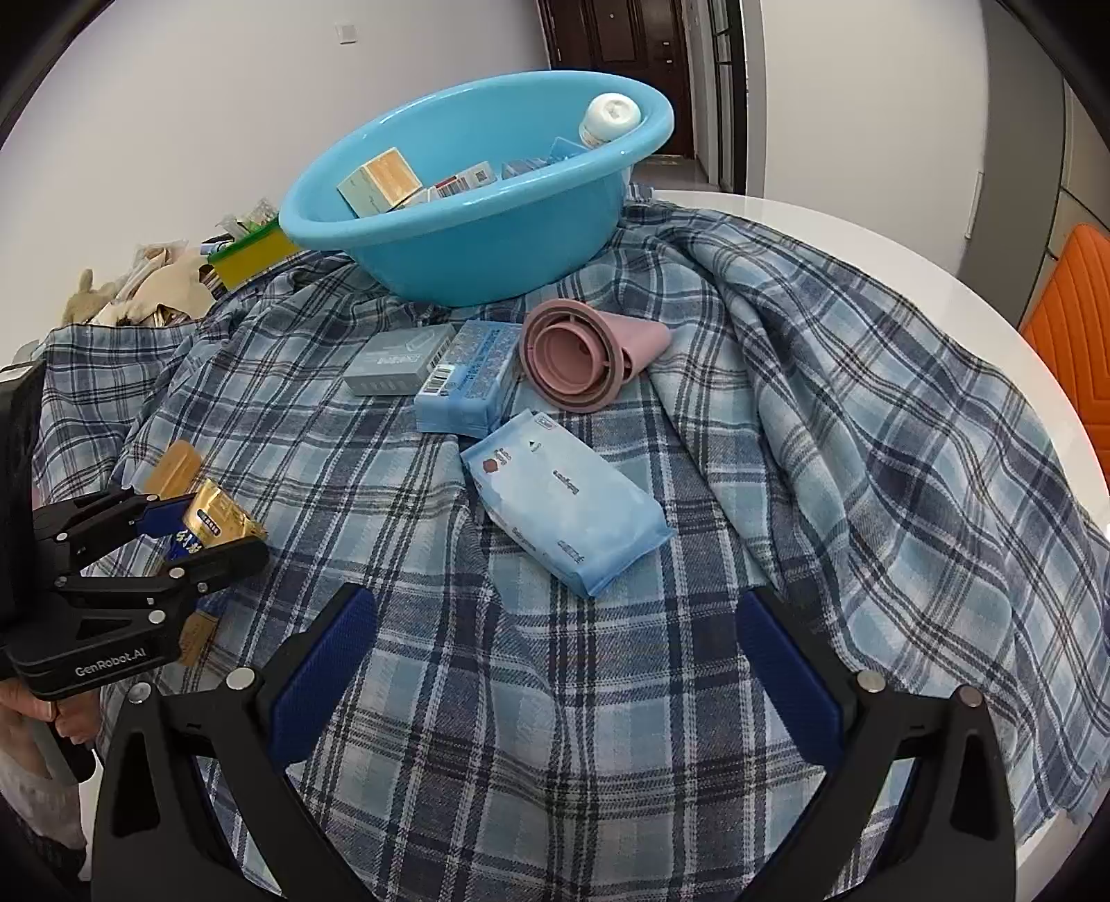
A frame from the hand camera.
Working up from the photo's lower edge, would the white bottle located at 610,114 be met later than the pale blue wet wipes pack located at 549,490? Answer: yes
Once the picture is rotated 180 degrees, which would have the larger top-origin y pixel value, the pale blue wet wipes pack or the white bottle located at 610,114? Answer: the white bottle
